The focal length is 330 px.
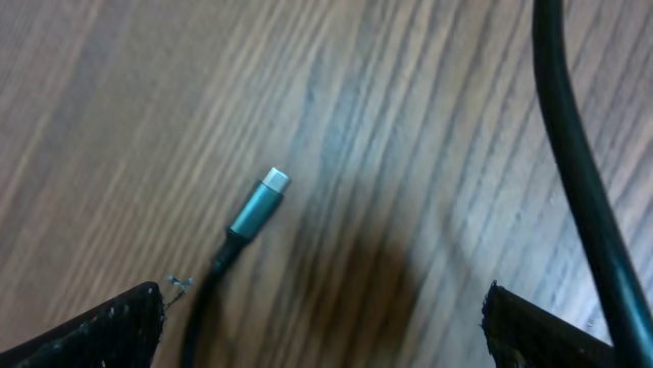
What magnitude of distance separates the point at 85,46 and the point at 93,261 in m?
0.092

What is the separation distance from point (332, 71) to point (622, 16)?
0.352ft

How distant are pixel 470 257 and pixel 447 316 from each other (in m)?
0.023

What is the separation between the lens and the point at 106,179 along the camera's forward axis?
0.138m

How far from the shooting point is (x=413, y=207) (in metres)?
0.124

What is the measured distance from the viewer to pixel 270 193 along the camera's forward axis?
0.421ft

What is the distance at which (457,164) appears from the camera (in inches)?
4.84

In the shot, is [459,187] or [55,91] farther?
[55,91]

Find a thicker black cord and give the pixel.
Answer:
(571, 153)

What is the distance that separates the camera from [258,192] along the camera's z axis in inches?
5.07

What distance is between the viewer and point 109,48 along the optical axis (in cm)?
14.1

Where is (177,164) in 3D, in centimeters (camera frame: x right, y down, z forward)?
(-6.1, -0.8, 13.5)

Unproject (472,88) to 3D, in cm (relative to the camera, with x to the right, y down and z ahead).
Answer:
(5.5, -3.6, 12.4)

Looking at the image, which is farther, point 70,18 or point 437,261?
point 70,18

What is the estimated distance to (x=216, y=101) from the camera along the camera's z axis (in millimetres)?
135

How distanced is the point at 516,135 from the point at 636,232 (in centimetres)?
5.2

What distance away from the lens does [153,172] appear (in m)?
0.136
